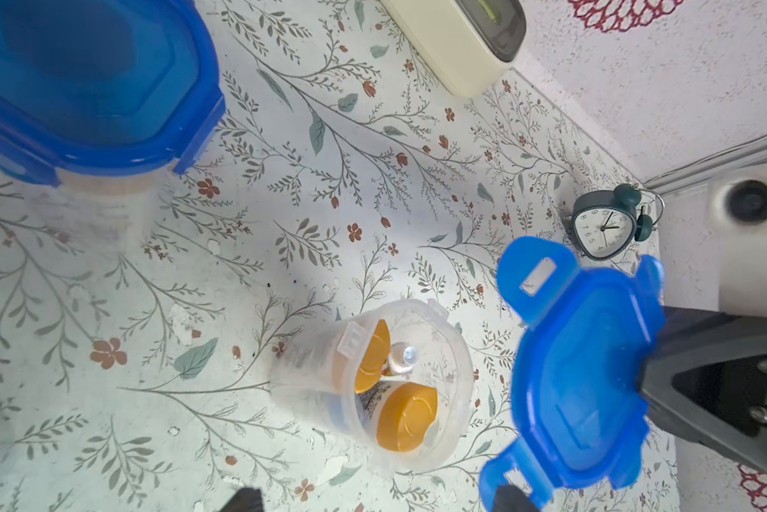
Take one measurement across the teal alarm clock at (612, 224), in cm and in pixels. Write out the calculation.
Actual size ≈ 9.3 cm
Edges: (595, 190), (625, 249)
Size in pixels = √((625 - 595)² + (249 - 190)²) = 66 px
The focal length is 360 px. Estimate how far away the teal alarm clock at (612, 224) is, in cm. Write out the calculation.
Distance from the camera = focal length × actual size / size in pixels = 360 × 9.3 / 66 = 50.7 cm
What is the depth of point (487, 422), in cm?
38.9
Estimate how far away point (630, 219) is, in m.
0.515
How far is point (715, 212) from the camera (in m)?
0.195
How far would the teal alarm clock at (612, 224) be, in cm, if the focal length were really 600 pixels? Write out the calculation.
Distance from the camera = focal length × actual size / size in pixels = 600 × 9.3 / 66 = 84.5 cm
